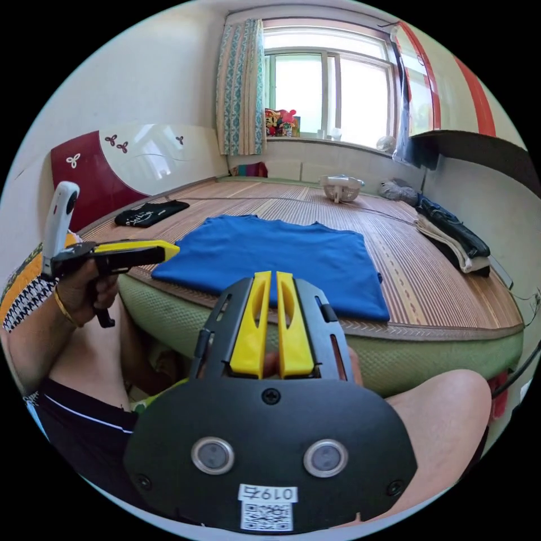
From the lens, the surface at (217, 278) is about 1.2 ft away.
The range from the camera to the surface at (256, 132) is 5.6 ft.
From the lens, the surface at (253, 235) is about 1.7 ft away.
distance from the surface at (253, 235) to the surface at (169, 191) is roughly 4.8 ft
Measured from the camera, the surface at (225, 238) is 1.6 ft away.
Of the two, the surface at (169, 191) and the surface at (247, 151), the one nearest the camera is the surface at (169, 191).
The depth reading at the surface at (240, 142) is 6.0 ft.
